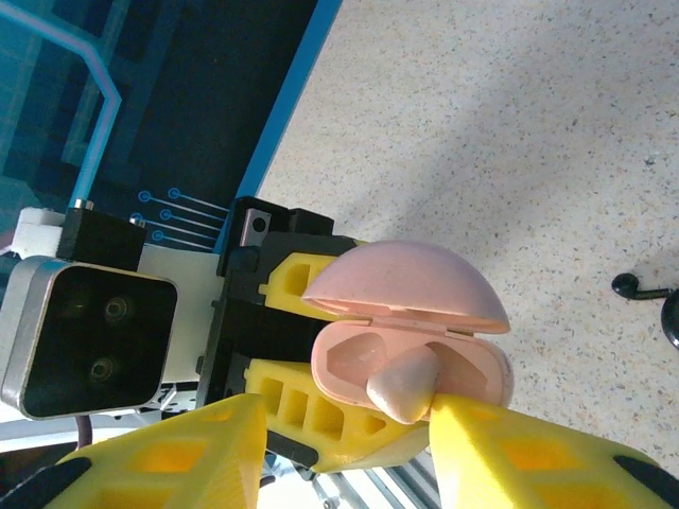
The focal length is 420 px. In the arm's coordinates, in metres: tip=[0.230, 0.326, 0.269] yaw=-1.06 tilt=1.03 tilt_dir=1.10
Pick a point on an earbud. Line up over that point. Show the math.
Earbud: at (626, 283)
Going straight down, the gripper lands at: (381, 411)
Offset right in the picture ≈ 0.022 m
Offset up in the picture ≈ 0.075 m
Picture right, in the arm's axes = (cos(yaw), sin(yaw)) = (cos(-1.06), sin(-1.06)) = (0.489, -0.872)
Picture up, in the arm's axes = (-sin(yaw), cos(yaw)) = (0.872, 0.489)
Move = offset right × picture right + offset up × picture up = 0.022 × (0.489, -0.872) + 0.075 × (0.872, 0.489) = (0.076, 0.017) m
Target = tip + move = (0.230, 0.326) + (0.076, 0.017) = (0.306, 0.343) m
Length of the move = √(0.076² + 0.017²) = 0.078 m
Lined up to begin with (within 0.02 m)? 0.078 ≥ 0.02, so no
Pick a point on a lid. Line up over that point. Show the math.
Lid: at (404, 280)
Going straight down, the gripper lands at: (381, 411)
Offset right in the picture ≈ 0.016 m
Offset up in the picture ≈ 0.028 m
Picture right, in the arm's axes = (cos(yaw), sin(yaw)) = (cos(-1.06), sin(-1.06)) = (0.489, -0.872)
Picture up, in the arm's axes = (-sin(yaw), cos(yaw)) = (0.872, 0.489)
Move = offset right × picture right + offset up × picture up = 0.016 × (0.489, -0.872) + 0.028 × (0.872, 0.489) = (0.032, 0.000) m
Target = tip + move = (0.230, 0.326) + (0.032, 0.000) = (0.262, 0.326) m
Length of the move = √(0.032² + 0.000²) = 0.032 m
Lined up to begin with (within 0.02 m)? 0.032 ≥ 0.02, so no
